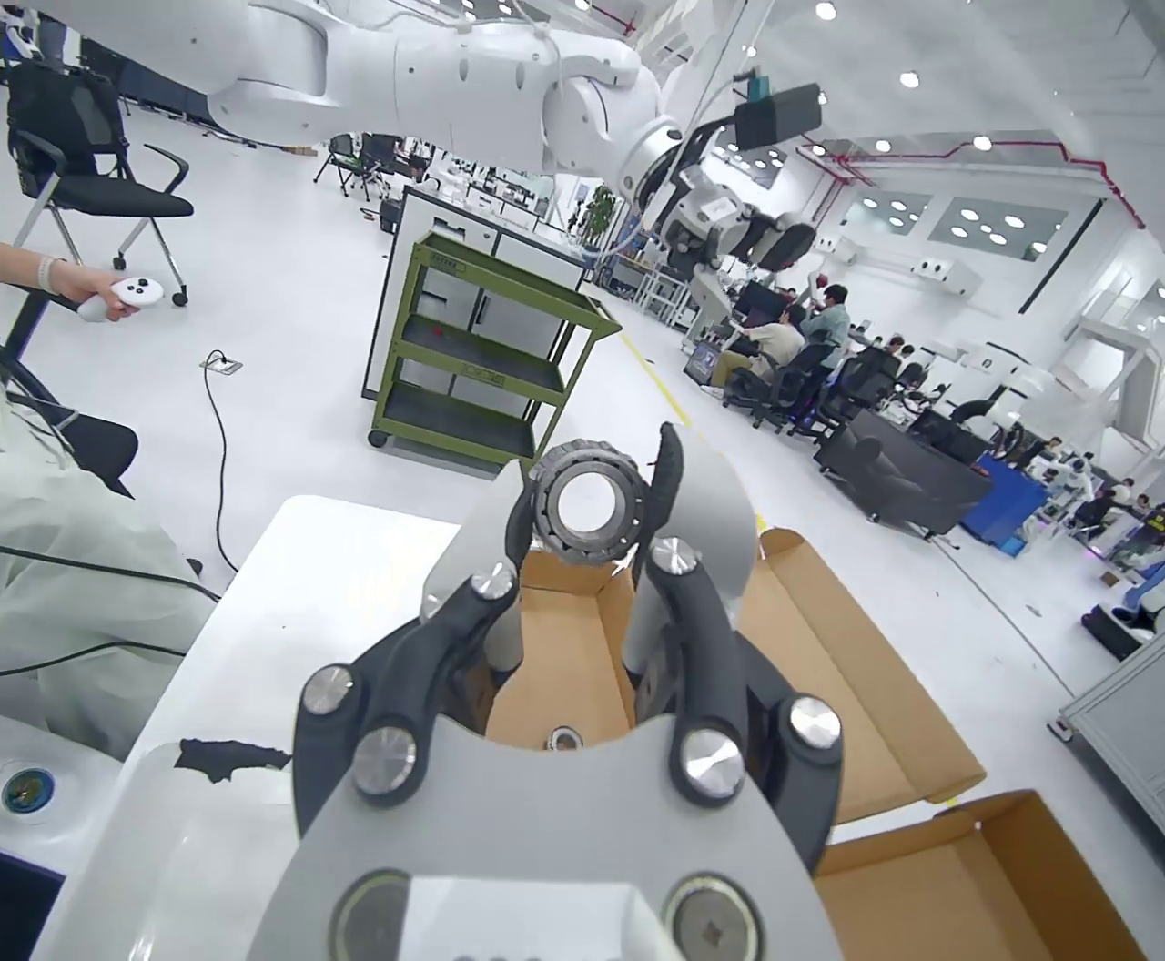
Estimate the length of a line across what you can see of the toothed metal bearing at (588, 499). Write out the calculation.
Actual span ≈ 3.4 cm
Edges: (588, 440), (588, 563)
Span in pixels = 563 − 440 = 123 px
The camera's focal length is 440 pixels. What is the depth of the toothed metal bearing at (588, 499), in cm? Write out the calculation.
Distance = focal length × actual span ÷ span in pixels = 440 × 3.4 ÷ 123 = 12.2 cm
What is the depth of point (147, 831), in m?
0.27
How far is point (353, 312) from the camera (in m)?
2.45
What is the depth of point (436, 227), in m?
1.52
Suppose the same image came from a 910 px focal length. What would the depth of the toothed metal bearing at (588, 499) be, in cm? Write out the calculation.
Distance = focal length × actual span ÷ span in pixels = 910 × 3.4 ÷ 123 = 25.2 cm
